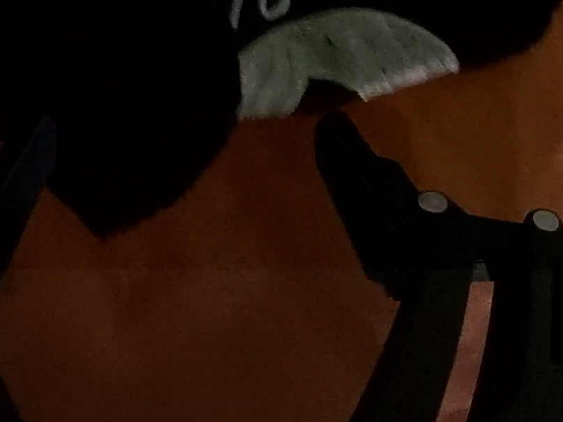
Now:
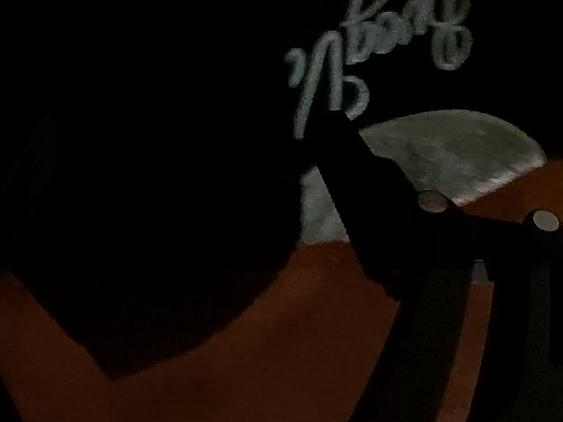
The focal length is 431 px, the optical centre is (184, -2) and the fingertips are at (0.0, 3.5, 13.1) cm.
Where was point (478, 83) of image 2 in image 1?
out of view
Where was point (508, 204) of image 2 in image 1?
[429, 103]
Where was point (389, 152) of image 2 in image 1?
[308, 43]
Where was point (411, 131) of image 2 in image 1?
[326, 25]
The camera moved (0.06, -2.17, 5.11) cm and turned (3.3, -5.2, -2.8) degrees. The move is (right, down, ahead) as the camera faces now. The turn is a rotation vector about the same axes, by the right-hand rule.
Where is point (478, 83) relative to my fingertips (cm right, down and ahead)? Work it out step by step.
Same point in image 1: out of view, so can't triangulate
Depth ≈ 14.8 cm
Right of the camera ≈ 12.4 cm
Down from the camera ≈ 3.6 cm
From the fingertips = (right, down, depth) − fingertips = (12.4, 3.6, 14.8) − (0.0, 3.5, 13.1) = (12.4, 0.1, 1.7) cm
Between the fingers? no
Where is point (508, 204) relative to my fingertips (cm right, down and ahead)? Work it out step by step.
Same point in image 1: (429, 103)
Lens distortion: too large to triangulate
Depth ≈ 14.3 cm
Right of the camera ≈ 15.4 cm
Down from the camera ≈ 9.8 cm
From the fingertips = (right, down, depth) − fingertips = (15.4, 9.8, 14.3) − (0.0, 3.5, 13.1) = (15.4, 6.3, 1.2) cm
Between the fingers? no
